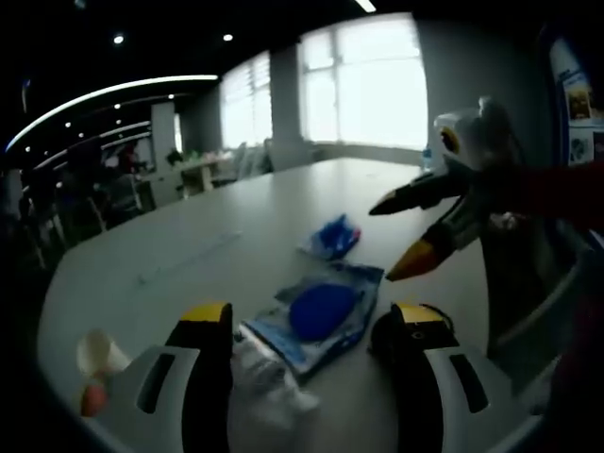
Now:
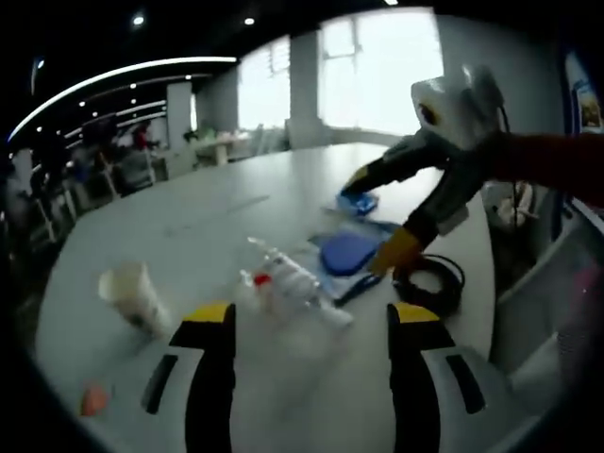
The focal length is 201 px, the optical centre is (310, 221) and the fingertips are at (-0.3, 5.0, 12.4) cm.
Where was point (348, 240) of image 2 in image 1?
[320, 293]
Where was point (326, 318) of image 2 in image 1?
[288, 403]
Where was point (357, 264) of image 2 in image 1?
[330, 325]
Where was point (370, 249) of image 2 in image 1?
[345, 303]
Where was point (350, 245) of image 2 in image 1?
[322, 301]
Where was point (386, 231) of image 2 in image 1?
[364, 278]
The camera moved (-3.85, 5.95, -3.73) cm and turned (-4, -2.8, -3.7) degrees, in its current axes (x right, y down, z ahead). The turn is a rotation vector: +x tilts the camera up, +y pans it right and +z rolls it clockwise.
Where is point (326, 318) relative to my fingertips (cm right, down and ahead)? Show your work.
In image 1: (288, 403)
Lens distortion: too large to triangulate
Depth by eye ~ 17.6 cm
Right of the camera ~ 1.5 cm
Down from the camera ~ 9.3 cm
From the fingertips = (right, down, depth) - fingertips = (1.5, 9.3, 17.6) - (-0.3, 5.0, 12.4) = (1.8, 4.3, 5.2) cm
Would closing now pinch that exact spot? no
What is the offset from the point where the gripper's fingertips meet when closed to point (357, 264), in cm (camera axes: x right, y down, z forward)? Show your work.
In image 1: (330, 325)
Lens distortion: too large to triangulate
Depth by eye ~ 27.7 cm
Right of the camera ~ 6.7 cm
Down from the camera ~ 6.2 cm
From the fingertips = (right, down, depth) - fingertips = (6.7, 6.2, 27.7) - (-0.3, 5.0, 12.4) = (7.0, 1.2, 15.3) cm
Would closing now pinch that exact spot? no
